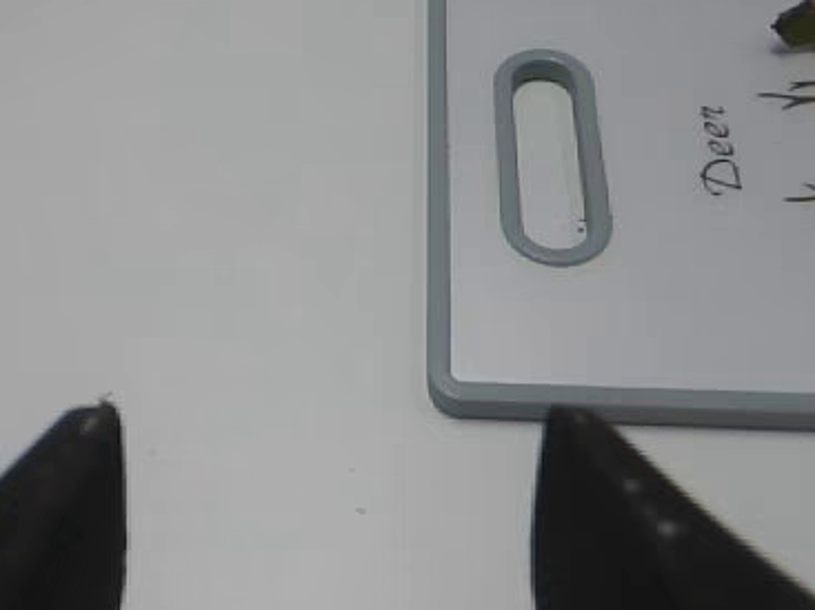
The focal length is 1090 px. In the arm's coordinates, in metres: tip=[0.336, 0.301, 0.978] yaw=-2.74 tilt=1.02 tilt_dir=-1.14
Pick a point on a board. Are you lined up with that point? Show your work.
Board: pixel (713, 291)
Spot straight below the gripper: below the image
Offset right in the image ~ 0.128 m
Offset up in the image ~ 0.162 m
Image right, in the arm's axes = (cos(yaw), sin(yaw)) = (cos(-2.74), sin(-2.74)) = (-0.920, -0.391)
Image up, in the arm's axes = (-sin(yaw), cos(yaw)) = (0.391, -0.920)
Move = offset right * image right + offset up * image up = 0.128 * (-0.920, -0.391) + 0.162 * (0.391, -0.920) = (-0.054, -0.199) m
Goal = tip + move = (0.336, 0.301) + (-0.054, -0.199) = (0.282, 0.102) m
Distance to move = sqrt((-0.054)**2 + (-0.199)**2) = 0.206 m
Lined up (within 0.02 m)? 0.206 >= 0.02, so no
